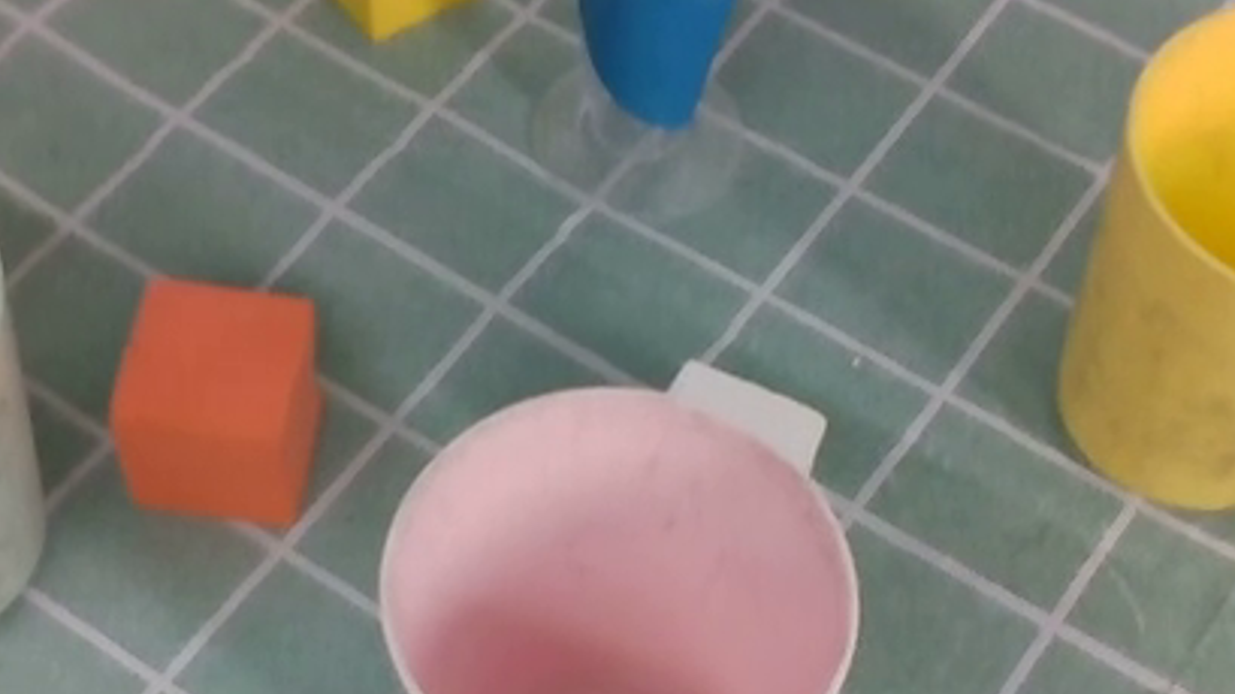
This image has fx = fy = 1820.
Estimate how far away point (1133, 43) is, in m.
0.482
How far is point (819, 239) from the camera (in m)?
0.452
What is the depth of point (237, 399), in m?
0.382
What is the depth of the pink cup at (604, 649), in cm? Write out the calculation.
True size ≈ 8.4 cm
Edge pixels: (409, 691), (855, 596)
Size in pixels = √((855 − 409)² + (691 − 596)²) = 456 px
Distance from the camera = focal length × true size / size in pixels = 1820 × 8.4 / 456 = 33.5 cm
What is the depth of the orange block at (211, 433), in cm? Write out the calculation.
True size ≈ 5.1 cm
Edge pixels: (199, 515), (233, 292)
Size in pixels = √((233 − 199)² + (515 − 292)²) = 226 px
Distance from the camera = focal length × true size / size in pixels = 1820 × 5.1 / 226 = 41.1 cm
